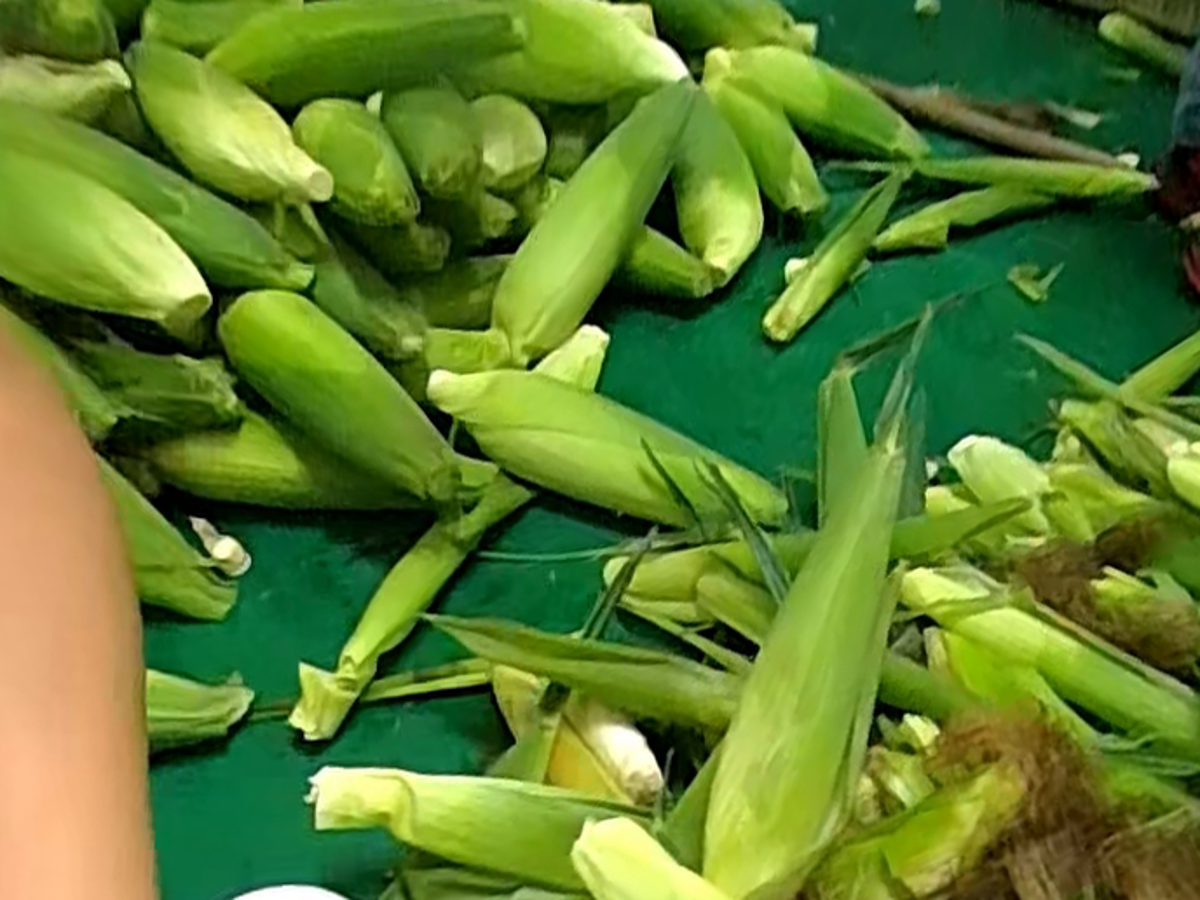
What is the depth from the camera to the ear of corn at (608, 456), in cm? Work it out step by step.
Opposite edges: (426, 390), (786, 516)
Actual span parallel to the image plane ≈ 23.3 cm
Span in the image = sqrt((786 - 426)^2 + (516 - 390)^2) = 381 px
Focal length ≈ 1170 px
Depth = focal length * actual span / span in the image = 1170 * 23.3 / 381 = 71.6 cm
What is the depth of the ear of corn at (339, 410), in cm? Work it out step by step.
Opposite edges: (232, 302), (456, 497)
Actual span parallel to the image plane ≈ 17.5 cm
Span in the image = sqrt((456 - 232)^2 + (497 - 302)^2) = 297 px
Depth = focal length * actual span / span in the image = 1170 * 17.5 / 297 = 68.9 cm
